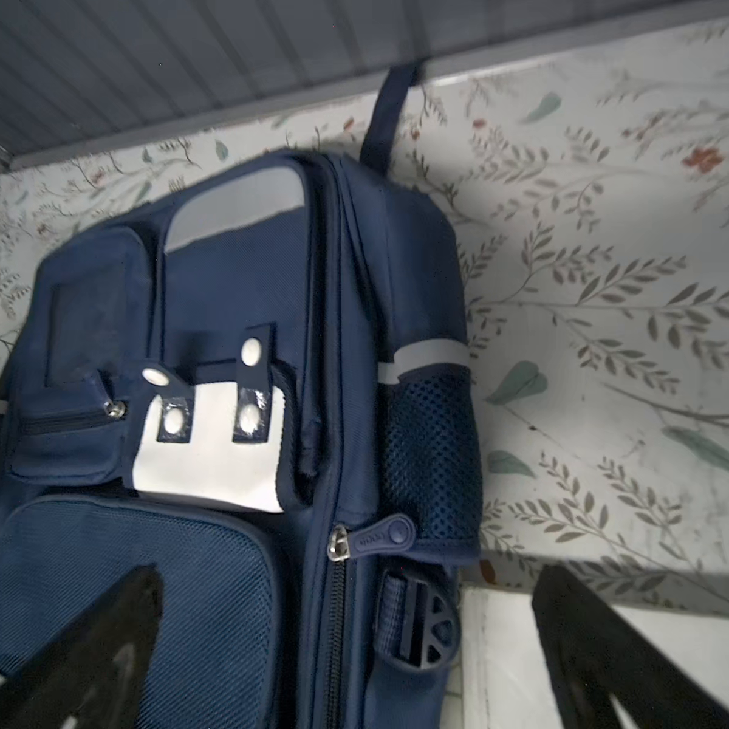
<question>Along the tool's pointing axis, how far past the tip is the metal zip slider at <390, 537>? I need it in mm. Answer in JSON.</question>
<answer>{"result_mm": 54}</answer>
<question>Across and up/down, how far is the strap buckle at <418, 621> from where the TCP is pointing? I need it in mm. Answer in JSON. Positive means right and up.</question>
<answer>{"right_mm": 27, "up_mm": -66}</answer>
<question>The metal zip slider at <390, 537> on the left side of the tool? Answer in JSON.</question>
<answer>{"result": false}</answer>
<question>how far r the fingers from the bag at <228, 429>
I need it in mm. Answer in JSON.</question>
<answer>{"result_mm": 143}</answer>
